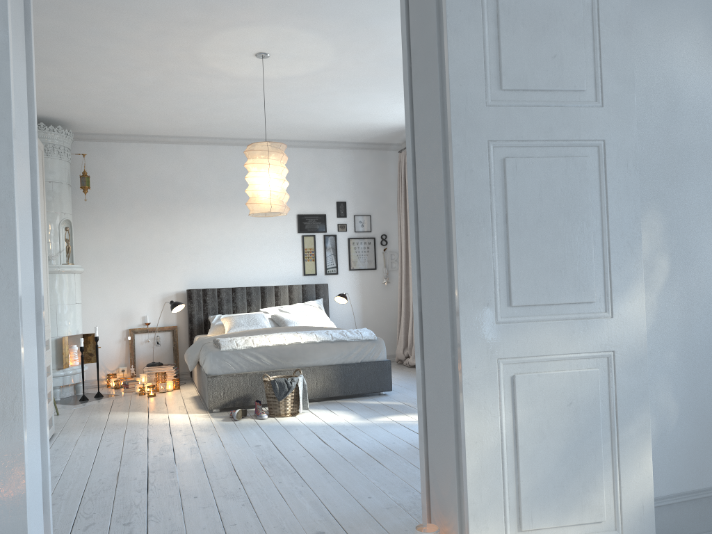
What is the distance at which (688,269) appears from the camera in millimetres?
2403

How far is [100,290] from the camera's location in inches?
272

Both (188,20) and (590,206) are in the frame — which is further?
(188,20)

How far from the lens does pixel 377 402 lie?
5328 mm

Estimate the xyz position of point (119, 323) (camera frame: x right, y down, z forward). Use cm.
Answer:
(-267, 51, 696)

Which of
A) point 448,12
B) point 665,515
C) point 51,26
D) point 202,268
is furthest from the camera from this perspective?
point 202,268

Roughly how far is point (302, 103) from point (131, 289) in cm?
291

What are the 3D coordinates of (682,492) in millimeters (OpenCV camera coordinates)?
(1255, 824, 2370)

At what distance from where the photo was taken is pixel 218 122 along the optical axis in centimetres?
662

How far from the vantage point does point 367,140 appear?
775cm

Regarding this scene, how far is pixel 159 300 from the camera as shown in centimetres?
710

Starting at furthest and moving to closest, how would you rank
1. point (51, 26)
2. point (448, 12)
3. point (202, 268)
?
point (202, 268)
point (51, 26)
point (448, 12)

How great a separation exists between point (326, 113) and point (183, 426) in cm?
349

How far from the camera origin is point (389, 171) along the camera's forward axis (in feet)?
26.4

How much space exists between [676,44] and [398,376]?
4.81m

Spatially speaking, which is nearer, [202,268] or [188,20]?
[188,20]

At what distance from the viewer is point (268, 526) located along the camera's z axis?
2.68 metres

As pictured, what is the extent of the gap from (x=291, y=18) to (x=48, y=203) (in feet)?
11.3

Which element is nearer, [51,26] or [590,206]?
[590,206]

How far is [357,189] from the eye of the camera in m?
7.90

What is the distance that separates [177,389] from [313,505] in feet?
12.9

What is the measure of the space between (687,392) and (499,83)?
4.59 ft

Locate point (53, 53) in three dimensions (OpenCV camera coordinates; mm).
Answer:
(-2220, -1654, 4530)
